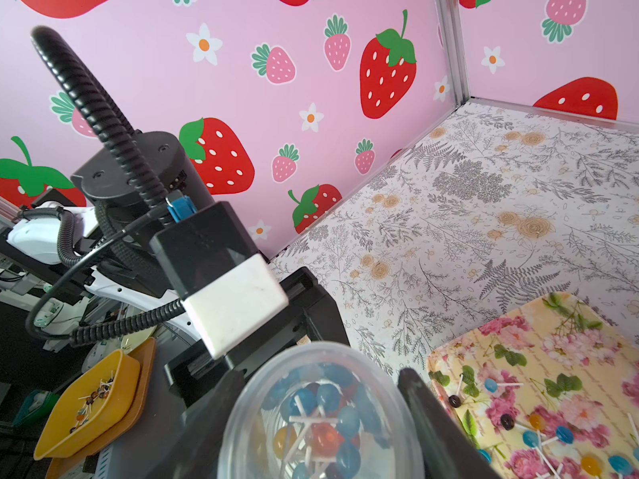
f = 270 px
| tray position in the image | (x=604, y=352) |
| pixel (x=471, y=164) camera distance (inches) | 23 |
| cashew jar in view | No |
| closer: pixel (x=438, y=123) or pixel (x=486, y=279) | pixel (x=486, y=279) |
